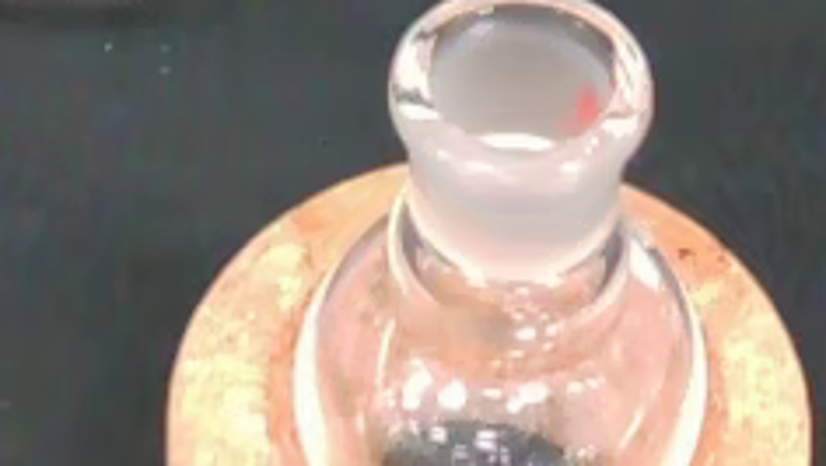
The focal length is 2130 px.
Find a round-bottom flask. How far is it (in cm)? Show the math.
Pixel: (502, 383)
Opposite edges: (362, 242), (701, 355)
Apparent size = √((701 − 362)² + (355 − 242)²) = 357 px
Real size ≈ 4.3 cm
Distance from the camera = focal length × real size ÷ apparent size = 2130 × 4.3 ÷ 357 = 25.7 cm
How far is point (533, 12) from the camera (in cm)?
22.4
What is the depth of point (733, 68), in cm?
34.9
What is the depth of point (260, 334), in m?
0.262
